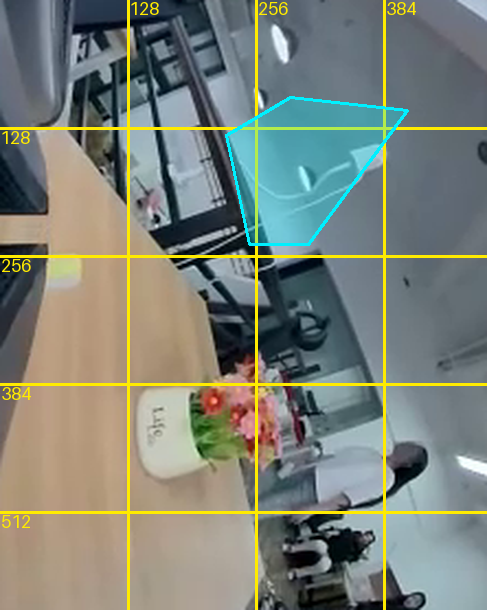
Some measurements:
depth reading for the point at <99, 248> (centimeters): 46
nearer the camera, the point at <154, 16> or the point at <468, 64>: point at <154, 16>
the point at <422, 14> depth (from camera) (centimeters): 106
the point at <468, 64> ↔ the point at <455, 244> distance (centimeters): 210
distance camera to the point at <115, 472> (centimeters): 35
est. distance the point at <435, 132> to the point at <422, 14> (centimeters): 235
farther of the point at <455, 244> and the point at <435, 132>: point at <455, 244>
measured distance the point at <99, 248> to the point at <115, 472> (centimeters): 31
